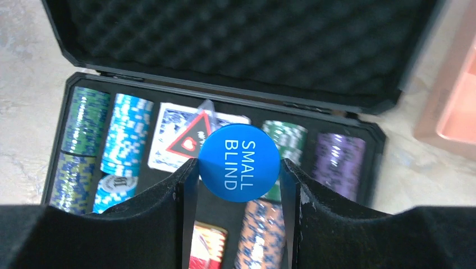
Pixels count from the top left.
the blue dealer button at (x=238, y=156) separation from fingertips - 0.7 centimetres
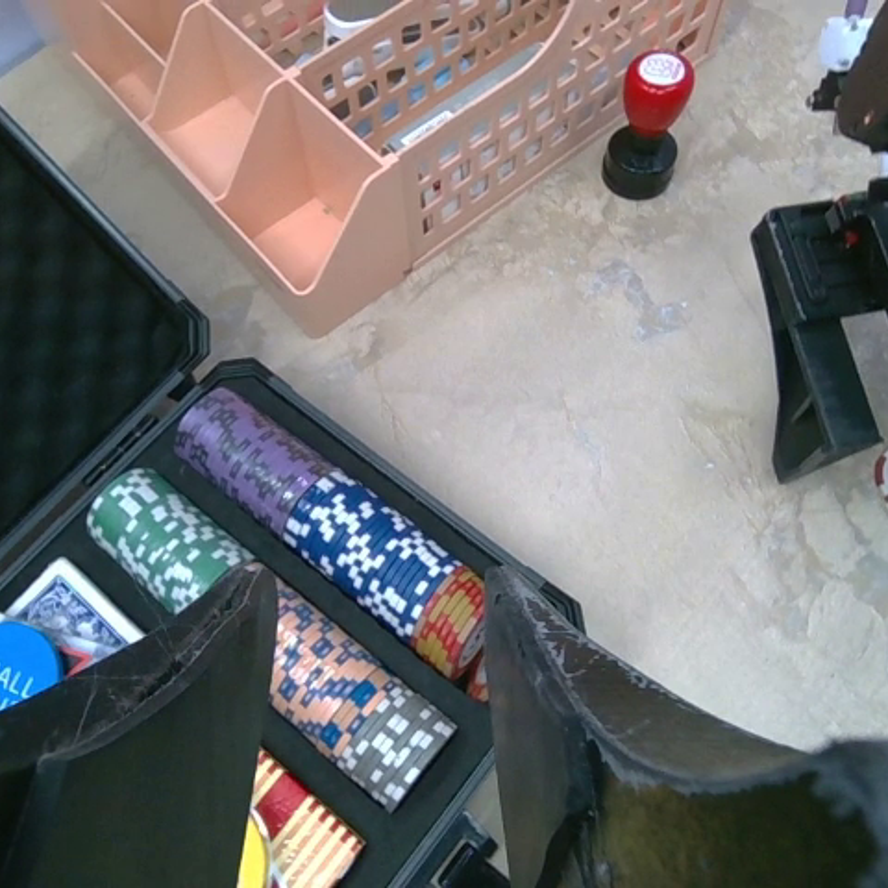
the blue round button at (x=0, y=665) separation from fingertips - 22.0 centimetres
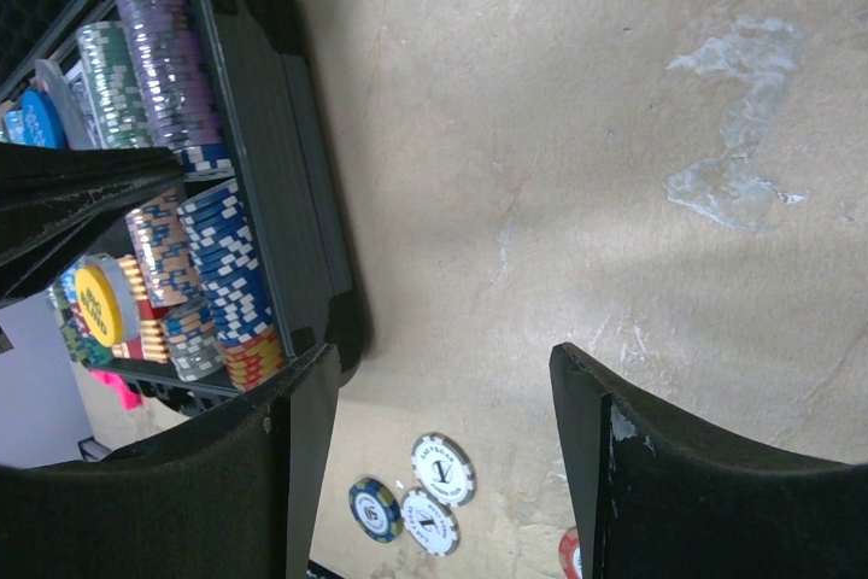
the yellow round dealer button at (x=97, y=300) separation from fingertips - 25.8 centimetres
